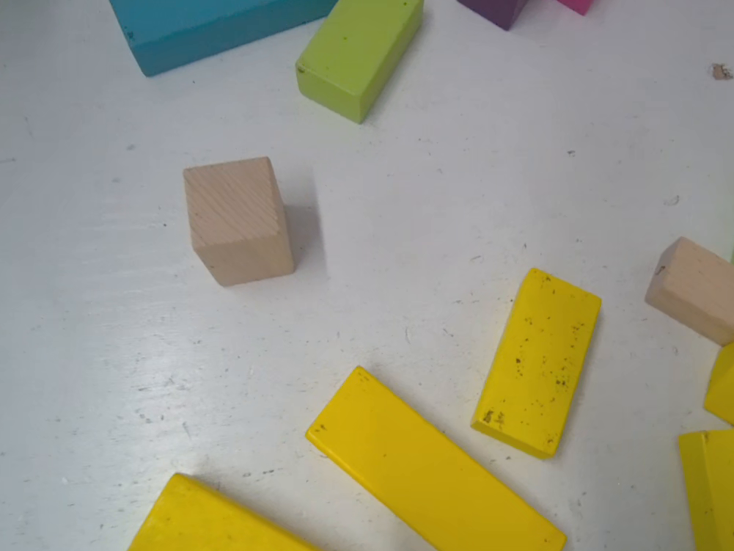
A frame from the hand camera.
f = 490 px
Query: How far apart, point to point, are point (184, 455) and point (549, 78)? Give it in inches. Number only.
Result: 8.6
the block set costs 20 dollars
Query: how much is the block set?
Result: 20 dollars
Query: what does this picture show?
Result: several painted and plain wooden blocks scattered on a scuffed white surface.
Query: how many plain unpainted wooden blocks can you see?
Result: two of them
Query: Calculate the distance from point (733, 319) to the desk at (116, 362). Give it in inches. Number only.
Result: 9.1
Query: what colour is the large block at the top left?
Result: it's a teal blue.
